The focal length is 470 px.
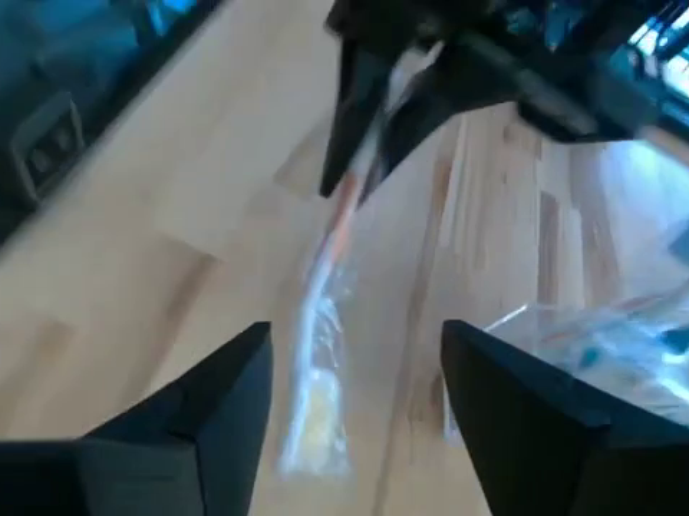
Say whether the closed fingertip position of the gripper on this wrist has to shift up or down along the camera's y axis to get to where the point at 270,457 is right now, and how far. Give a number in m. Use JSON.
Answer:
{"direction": "down", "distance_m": 0.078}

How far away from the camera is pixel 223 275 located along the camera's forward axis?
10.18 inches

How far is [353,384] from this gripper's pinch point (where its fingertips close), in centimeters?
15.8

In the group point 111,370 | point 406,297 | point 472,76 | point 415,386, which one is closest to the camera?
point 472,76

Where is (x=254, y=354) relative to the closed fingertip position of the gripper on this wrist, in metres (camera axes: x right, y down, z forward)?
(-0.021, -0.001, -0.025)

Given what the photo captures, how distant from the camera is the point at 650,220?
1.513 ft

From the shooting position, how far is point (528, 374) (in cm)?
7.7

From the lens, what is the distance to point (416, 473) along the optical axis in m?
0.248

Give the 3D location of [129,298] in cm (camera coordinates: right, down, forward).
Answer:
(-11.0, 2.1, 23.2)

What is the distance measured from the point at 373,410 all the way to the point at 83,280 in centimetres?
16.7

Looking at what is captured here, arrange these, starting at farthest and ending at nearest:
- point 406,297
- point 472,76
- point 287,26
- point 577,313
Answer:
1. point 287,26
2. point 577,313
3. point 406,297
4. point 472,76

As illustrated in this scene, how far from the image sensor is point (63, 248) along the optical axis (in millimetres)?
230

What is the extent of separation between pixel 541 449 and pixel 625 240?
1.391 feet

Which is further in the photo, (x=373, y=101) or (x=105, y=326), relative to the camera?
(x=105, y=326)

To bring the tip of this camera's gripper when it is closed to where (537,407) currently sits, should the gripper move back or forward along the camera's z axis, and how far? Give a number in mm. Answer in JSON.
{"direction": "back", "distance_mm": 41}

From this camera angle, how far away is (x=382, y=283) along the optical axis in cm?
30.0

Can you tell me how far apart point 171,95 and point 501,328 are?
0.897 ft

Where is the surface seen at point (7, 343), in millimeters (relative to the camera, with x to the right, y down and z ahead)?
(-152, 38, 199)

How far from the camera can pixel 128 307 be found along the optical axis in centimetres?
22.9

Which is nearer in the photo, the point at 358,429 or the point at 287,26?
the point at 358,429

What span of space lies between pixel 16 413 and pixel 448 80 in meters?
0.223

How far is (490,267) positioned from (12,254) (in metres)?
0.298

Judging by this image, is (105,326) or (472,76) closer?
(472,76)

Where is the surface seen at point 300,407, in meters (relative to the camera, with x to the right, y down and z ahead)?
(-0.022, 0.076, 0.236)

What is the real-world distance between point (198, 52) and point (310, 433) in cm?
27.6

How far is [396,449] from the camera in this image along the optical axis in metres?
0.250

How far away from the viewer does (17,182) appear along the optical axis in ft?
0.680
